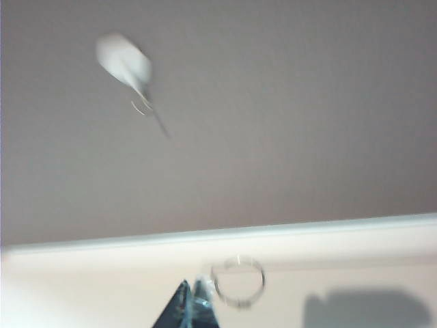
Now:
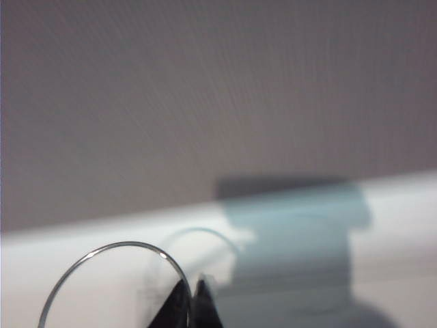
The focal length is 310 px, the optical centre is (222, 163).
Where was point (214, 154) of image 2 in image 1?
[262, 203]
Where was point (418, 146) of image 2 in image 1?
[356, 207]
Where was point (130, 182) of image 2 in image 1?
[225, 213]
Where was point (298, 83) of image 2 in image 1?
[293, 177]
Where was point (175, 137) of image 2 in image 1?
[248, 194]
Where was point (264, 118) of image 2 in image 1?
[282, 189]
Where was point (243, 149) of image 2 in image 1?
[275, 201]
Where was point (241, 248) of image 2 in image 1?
[274, 258]
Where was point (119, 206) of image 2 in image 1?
[216, 227]
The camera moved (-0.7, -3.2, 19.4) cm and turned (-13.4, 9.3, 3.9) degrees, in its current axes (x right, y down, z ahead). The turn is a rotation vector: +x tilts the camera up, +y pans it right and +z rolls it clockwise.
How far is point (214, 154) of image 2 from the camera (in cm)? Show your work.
In image 1: (262, 203)
Lens distortion: small
With the camera's turn undone = (262, 203) rotated by (13.4, -9.3, -3.9) degrees = (211, 129)
Disparity in y = 129 - 154 = -25 px
Pixels from centre = 129 - 163 = -34 px
Depth = (focal length * move down - pixels from centre * move ahead) / disparity = (310 * (-3.2) - (-34) * 19.4) / (-25) = (-992 - (-659.6)) / (-25) = -332.4 / (-25) = 13.3 cm
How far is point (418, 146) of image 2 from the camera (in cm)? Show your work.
In image 1: (356, 207)
Lens distortion: small
With the camera's turn undone = (356, 207) rotated by (13.4, -9.3, -3.9) degrees = (299, 127)
Disparity in x = 299 - 418 = -119 px
Pixels from centre = 299 - 222 = 77 px
Depth = (focal length * move right - pixels from centre * move ahead) / disparity = (310 * (-0.7) - 77 * 19.4) / (-119) = (-217 - 1493.8) / (-119) = -1710.8 / (-119) = 14.4 cm
